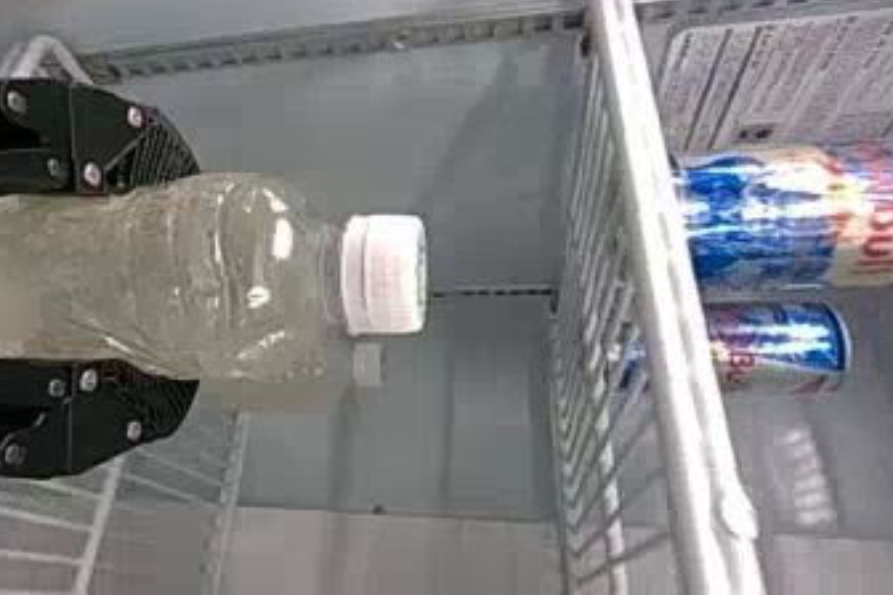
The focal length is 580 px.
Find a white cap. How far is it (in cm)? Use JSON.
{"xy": [386, 240], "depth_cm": 13.8}
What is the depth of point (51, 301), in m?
0.136
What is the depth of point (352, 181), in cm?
40.5
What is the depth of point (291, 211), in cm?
13.9
